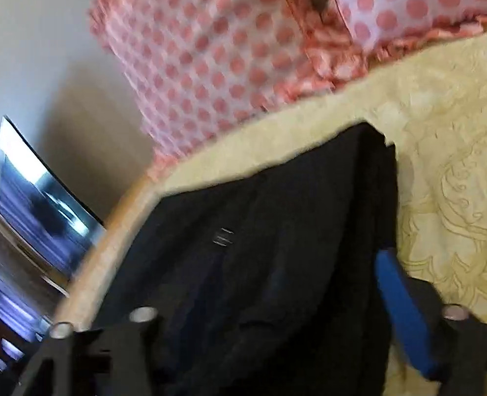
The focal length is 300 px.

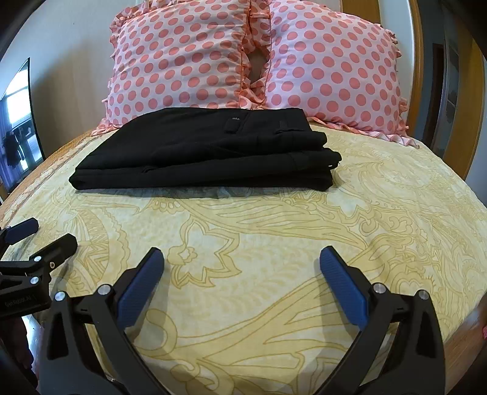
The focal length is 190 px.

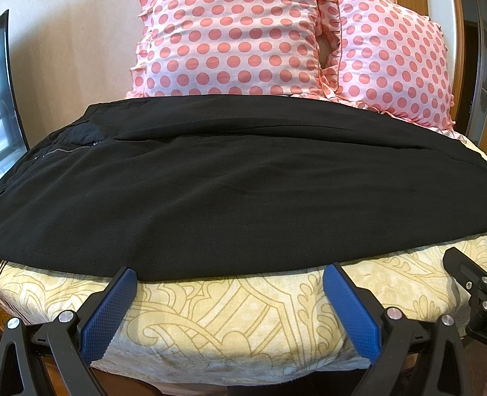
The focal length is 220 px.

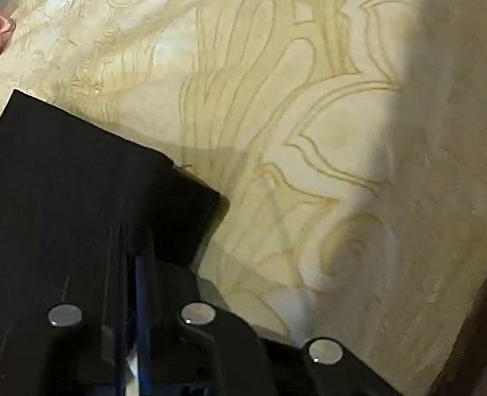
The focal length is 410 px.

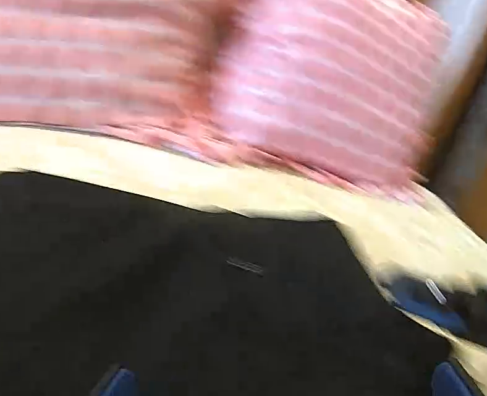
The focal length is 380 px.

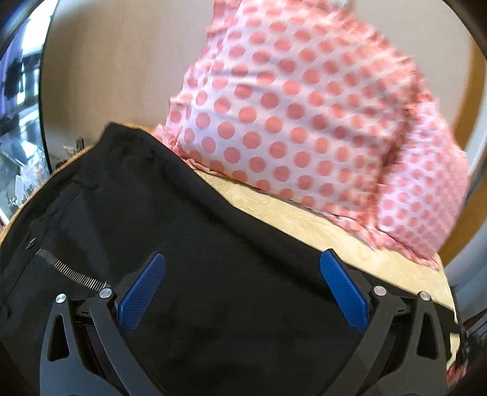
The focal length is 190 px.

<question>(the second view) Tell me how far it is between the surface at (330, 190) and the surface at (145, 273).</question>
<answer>16.7 cm</answer>
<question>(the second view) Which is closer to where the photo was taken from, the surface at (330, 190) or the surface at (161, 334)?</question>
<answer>The surface at (161, 334)</answer>
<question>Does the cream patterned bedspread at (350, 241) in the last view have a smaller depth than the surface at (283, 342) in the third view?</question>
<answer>No</answer>
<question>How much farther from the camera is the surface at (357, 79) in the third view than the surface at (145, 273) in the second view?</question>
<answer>33.8 cm</answer>
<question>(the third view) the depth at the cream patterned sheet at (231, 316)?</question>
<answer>9.7 cm</answer>
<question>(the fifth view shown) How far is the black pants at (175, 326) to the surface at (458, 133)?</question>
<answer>184.8 cm</answer>
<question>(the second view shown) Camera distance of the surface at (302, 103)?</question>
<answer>35.8 cm</answer>
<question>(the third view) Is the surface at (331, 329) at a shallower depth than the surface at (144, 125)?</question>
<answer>Yes</answer>
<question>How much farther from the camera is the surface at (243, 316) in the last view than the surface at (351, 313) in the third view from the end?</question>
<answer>5.9 cm</answer>
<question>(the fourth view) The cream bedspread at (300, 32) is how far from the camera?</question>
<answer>12.0 cm</answer>
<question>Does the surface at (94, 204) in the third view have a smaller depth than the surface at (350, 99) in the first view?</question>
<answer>Yes</answer>
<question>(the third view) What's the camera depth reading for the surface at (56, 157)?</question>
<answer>22.3 cm</answer>
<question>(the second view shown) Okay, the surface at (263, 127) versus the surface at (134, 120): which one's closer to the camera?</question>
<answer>The surface at (263, 127)</answer>
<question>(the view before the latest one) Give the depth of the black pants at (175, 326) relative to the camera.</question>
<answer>21.7 cm</answer>
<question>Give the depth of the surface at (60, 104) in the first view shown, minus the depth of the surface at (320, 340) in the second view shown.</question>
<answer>80.0 cm</answer>
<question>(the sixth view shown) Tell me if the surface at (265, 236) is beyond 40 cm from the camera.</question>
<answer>No</answer>
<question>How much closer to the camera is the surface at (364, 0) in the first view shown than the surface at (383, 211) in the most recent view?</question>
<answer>5.8 cm</answer>
